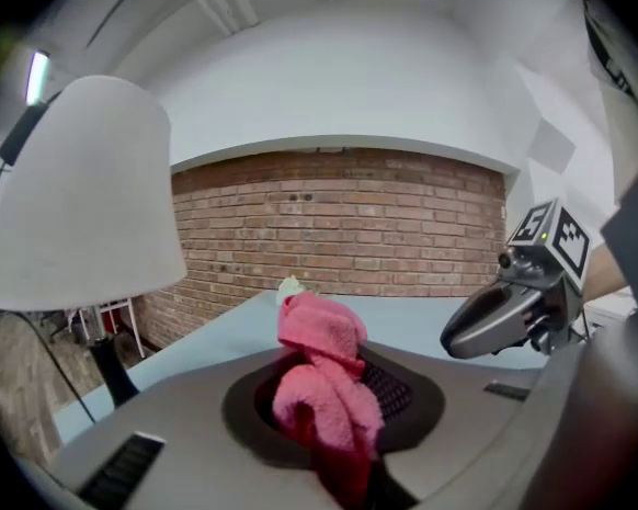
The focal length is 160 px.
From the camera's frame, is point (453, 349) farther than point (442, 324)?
No

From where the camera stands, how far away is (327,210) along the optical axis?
2.360 feet

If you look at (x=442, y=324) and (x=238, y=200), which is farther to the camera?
(x=238, y=200)

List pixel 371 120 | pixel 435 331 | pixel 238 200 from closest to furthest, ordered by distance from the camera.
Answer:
pixel 435 331, pixel 371 120, pixel 238 200

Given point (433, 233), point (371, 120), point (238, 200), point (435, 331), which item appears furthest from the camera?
point (238, 200)

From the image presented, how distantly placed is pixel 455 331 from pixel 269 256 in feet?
2.44

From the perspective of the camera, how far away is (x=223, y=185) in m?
0.79

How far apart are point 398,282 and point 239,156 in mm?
978

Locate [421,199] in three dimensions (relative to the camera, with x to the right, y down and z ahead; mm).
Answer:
(459, -255, 654)

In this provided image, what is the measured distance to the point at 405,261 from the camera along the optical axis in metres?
0.68

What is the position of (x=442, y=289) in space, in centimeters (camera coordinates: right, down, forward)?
(57.6, 15.6, 65.4)

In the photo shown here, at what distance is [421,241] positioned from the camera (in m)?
0.66

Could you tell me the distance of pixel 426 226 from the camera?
657 mm

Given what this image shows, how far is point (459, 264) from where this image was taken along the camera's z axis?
0.64 metres

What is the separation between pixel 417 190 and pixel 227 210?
0.93 m

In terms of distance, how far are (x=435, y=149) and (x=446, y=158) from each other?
0.14 meters

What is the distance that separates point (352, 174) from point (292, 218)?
1.107 feet

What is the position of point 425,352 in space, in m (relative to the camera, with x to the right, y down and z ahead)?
(0.238, 0.217, 0.295)

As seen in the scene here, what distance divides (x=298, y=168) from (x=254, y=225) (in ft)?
1.13

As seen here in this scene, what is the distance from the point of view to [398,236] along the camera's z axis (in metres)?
0.68

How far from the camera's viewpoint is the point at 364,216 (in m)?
0.70

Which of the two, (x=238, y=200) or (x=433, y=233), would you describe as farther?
(x=238, y=200)

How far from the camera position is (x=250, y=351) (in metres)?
0.30
